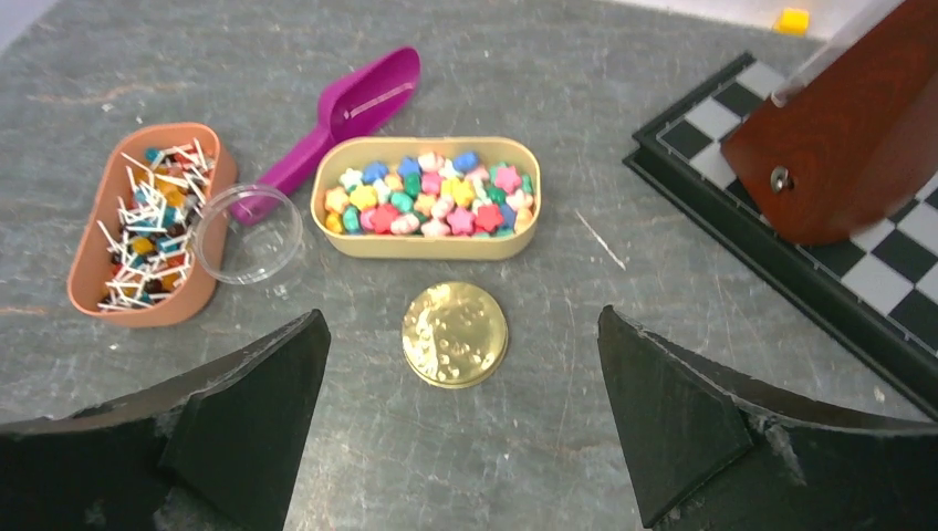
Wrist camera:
Advance the TCP 20 cm along its approach direction: would it remain short of the gold lid?
(A) Yes
(B) No
(B)
